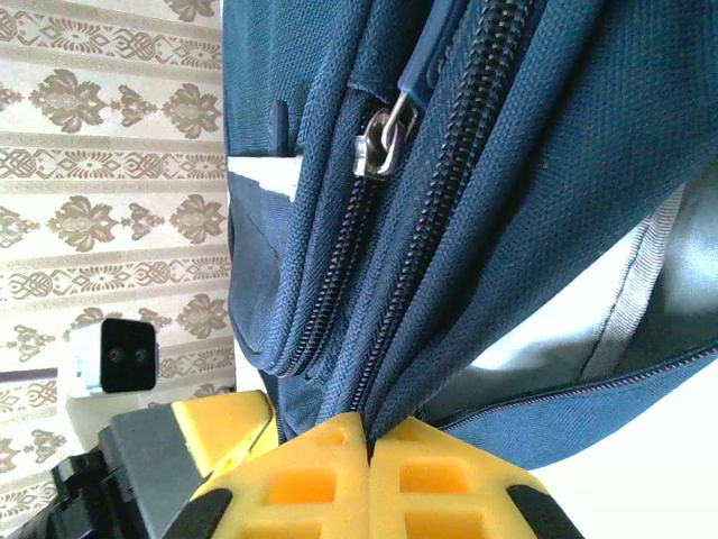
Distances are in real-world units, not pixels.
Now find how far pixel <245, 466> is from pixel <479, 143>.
My estimate is 6.6 cm.
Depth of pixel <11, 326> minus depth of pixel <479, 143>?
I'd say 43.7 cm.
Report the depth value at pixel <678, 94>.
It's roughly 6.4 cm from the lens.
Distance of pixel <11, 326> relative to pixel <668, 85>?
roughly 64.9 cm
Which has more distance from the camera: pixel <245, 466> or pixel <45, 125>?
It's pixel <45, 125>.
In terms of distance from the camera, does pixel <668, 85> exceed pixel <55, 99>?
No
